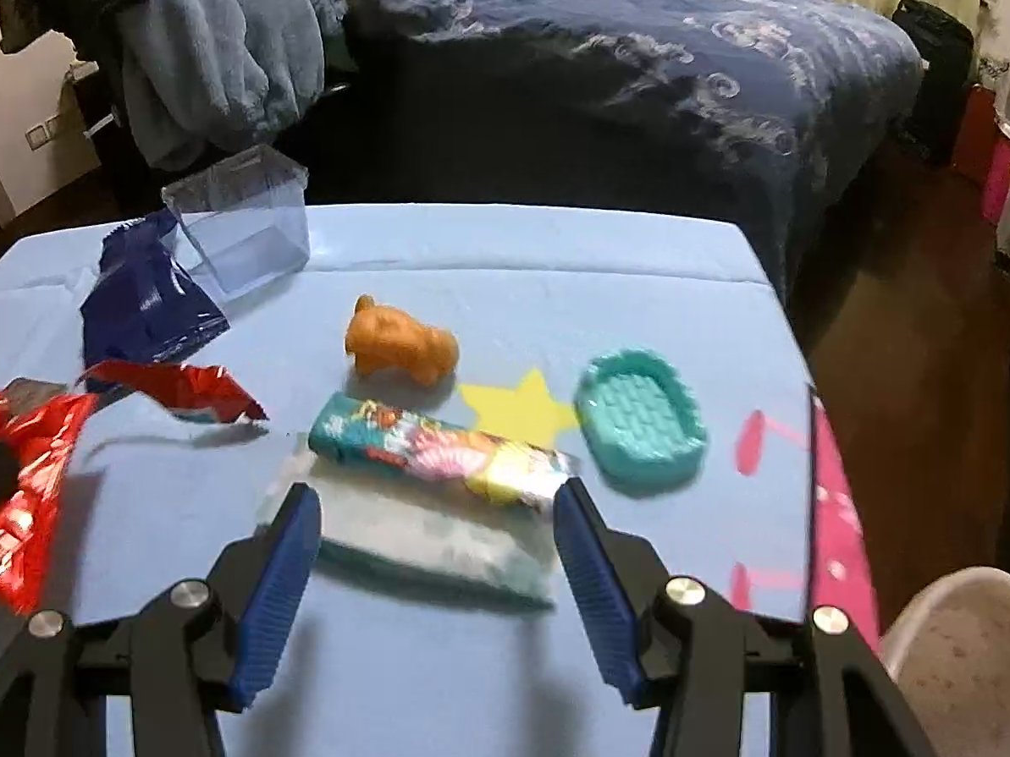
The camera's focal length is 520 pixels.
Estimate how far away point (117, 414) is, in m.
0.199
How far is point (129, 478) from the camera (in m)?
0.175
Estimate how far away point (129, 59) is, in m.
0.510
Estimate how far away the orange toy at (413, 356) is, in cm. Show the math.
Physical size ≈ 4.2 cm
Opposite edges: (347, 328), (452, 373)
Size in the image = √((452 - 347)² + (373 - 328)²) = 114 px
Depth = focal length · physical size / size in the image = 520 · 4.2 / 114 = 19.2 cm
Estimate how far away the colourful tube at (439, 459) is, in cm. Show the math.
Physical size ≈ 1.8 cm
Opposite edges: (433, 484), (448, 424)
Size in the image = √((448 - 433)² + (484 - 424)²) = 62 px
Depth = focal length · physical size / size in the image = 520 · 1.8 / 62 = 15.1 cm
